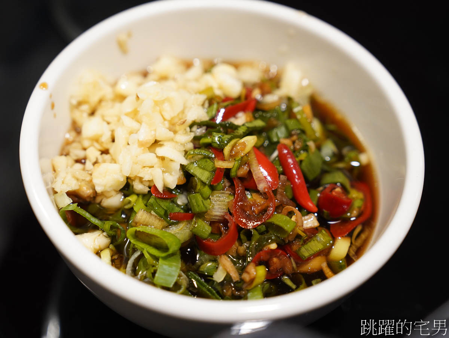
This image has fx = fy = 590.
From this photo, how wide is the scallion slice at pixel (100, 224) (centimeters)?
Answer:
Just about 0.4 cm.
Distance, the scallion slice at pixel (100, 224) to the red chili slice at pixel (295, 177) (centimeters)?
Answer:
Approximately 4.9 cm.
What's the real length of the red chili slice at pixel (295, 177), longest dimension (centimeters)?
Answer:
Around 1.9 cm long.
